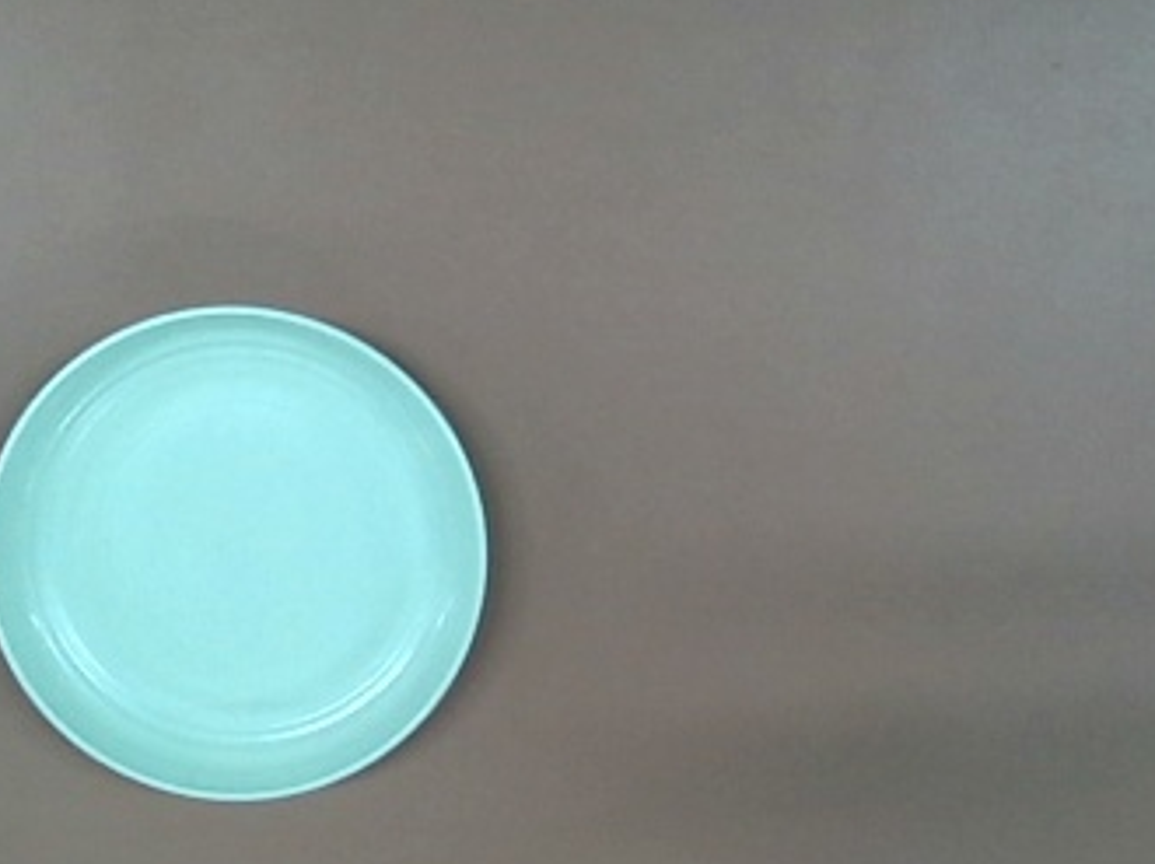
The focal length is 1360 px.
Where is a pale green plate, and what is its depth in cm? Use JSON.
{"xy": [239, 557], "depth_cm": 55.5}
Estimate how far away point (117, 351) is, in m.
0.52
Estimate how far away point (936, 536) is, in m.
0.57
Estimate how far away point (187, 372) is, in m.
0.54
